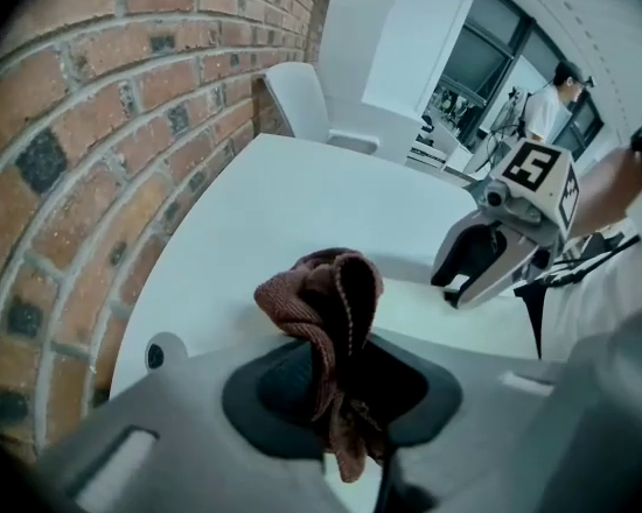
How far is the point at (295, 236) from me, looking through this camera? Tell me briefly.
It's roughly 9.4 inches from the lens.
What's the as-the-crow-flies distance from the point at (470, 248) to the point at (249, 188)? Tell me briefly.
Best guess: 13.1 inches.
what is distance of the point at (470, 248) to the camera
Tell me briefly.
6.5 inches from the camera.
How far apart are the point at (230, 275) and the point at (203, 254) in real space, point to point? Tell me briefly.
Roughly 2.0 inches in a straight line.
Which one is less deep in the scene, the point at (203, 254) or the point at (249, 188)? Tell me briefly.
Going with the point at (203, 254).
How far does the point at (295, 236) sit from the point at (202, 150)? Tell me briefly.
Around 9.2 inches, point to point.
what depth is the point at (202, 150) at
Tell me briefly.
9.8 inches, roughly.
